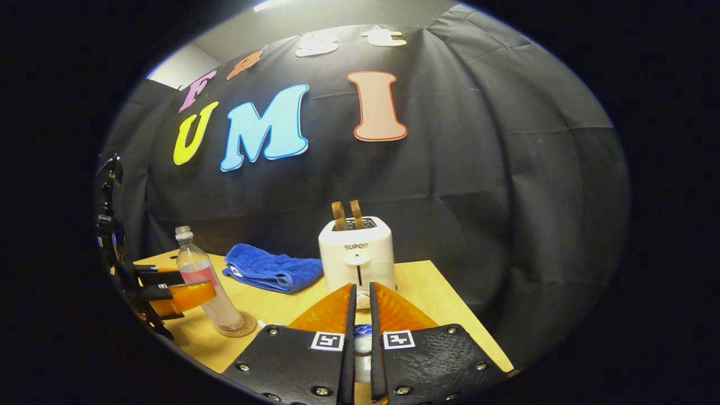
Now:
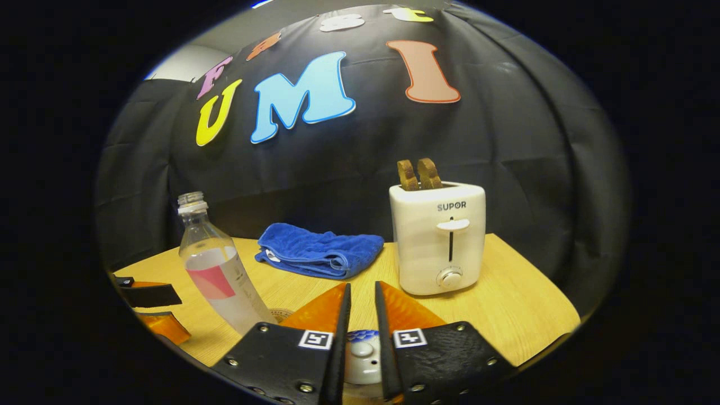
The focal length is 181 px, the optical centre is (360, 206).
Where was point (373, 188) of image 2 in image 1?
[322, 218]
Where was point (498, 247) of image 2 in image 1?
[425, 271]
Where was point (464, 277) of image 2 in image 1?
hidden
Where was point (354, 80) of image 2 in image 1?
[311, 116]
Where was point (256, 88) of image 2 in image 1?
[229, 114]
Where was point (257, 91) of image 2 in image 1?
[229, 118]
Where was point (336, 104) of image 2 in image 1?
[291, 144]
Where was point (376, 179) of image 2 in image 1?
[323, 210]
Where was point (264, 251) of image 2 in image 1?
[230, 267]
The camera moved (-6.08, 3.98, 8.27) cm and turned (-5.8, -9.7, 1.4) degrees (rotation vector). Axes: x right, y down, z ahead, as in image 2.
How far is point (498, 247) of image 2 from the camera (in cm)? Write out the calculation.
In image 1: (425, 271)
Lens distortion: too large to triangulate
Depth by eye ≈ 30.9 cm
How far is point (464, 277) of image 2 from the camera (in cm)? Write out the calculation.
In image 1: hidden, so can't triangulate
Depth by eye ≈ 19.9 cm
